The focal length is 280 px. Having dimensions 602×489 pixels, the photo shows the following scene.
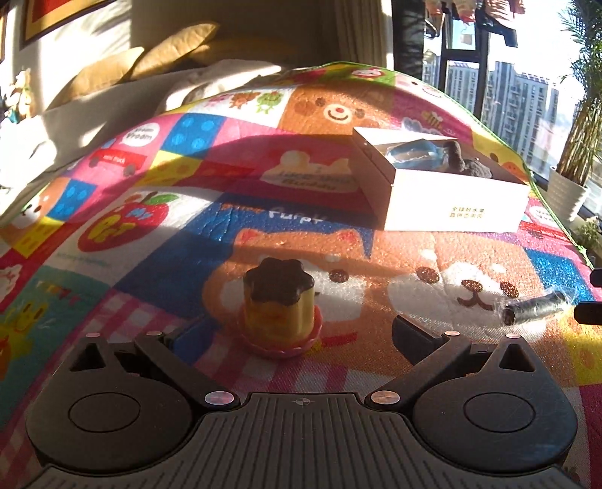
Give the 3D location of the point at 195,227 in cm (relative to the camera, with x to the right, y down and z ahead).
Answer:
(-11.1, -2.3, 28.0)

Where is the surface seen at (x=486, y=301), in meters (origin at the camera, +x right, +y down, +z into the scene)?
(0.156, 0.045, 0.198)

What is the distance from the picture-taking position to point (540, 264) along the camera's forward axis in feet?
0.78

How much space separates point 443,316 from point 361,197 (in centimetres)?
19.8

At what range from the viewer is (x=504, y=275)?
225 mm

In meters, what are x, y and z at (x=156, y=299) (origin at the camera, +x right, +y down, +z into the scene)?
(-0.109, 0.039, 0.188)

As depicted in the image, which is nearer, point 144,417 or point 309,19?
point 144,417

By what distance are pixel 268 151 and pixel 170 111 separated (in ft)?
0.85

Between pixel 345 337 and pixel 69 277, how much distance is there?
0.26 metres

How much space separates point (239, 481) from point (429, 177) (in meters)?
0.28

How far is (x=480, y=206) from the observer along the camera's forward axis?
26.6cm

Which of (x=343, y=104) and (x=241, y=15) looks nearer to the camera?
(x=343, y=104)

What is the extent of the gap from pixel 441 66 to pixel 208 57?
291.9cm

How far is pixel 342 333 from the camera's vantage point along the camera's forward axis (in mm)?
178

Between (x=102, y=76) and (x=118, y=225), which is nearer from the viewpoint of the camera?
(x=118, y=225)

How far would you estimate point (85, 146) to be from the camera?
90.0 centimetres

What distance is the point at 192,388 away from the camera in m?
0.06

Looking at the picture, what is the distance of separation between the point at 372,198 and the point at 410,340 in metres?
0.23

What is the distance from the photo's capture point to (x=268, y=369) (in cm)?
15.3

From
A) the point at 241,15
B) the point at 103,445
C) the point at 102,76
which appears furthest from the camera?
the point at 241,15

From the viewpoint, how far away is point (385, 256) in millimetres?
249

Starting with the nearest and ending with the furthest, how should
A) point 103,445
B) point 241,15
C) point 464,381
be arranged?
1. point 103,445
2. point 464,381
3. point 241,15

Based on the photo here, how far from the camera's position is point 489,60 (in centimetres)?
177.0
